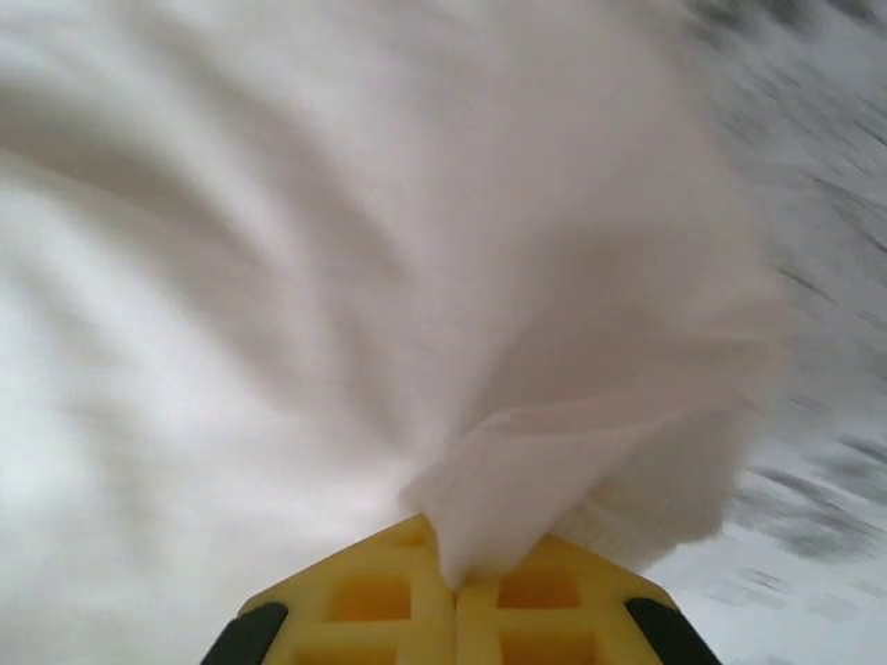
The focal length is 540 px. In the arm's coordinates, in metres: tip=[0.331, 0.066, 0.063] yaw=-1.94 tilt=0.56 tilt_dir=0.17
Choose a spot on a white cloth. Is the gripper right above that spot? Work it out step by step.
White cloth: at (330, 248)
Where the gripper would land: (510, 474)
Offset right in the picture ≈ -0.048 m
Offset up in the picture ≈ 0.061 m
Picture right, in the arm's axes = (cos(yaw), sin(yaw)) = (cos(-1.94), sin(-1.94)) = (-0.361, -0.933)
Picture up, in the arm's axes = (-sin(yaw), cos(yaw)) = (0.933, -0.361)
Move = offset right × picture right + offset up × picture up = -0.048 × (-0.361, -0.933) + 0.061 × (0.933, -0.361) = (0.074, 0.023) m
Target = tip + move = (0.331, 0.066) + (0.074, 0.023) = (0.405, 0.089) m
Distance to move = √(0.074² + 0.023²) = 0.077 m
Lined up (within 0.02 m)? 0.077 ≥ 0.02, so no
